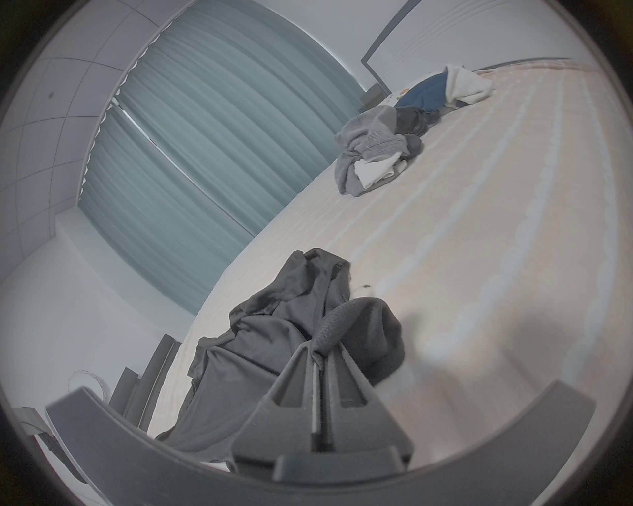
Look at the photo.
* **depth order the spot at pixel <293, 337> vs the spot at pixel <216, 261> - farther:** the spot at pixel <216, 261>
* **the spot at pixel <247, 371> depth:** 8.1 inches
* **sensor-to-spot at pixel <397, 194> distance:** 9.6 inches
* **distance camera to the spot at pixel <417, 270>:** 5.6 inches
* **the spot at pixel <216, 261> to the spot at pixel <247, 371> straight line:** 72.0 inches
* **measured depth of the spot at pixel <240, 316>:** 11.9 inches
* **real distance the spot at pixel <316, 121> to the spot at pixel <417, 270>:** 62.2 inches
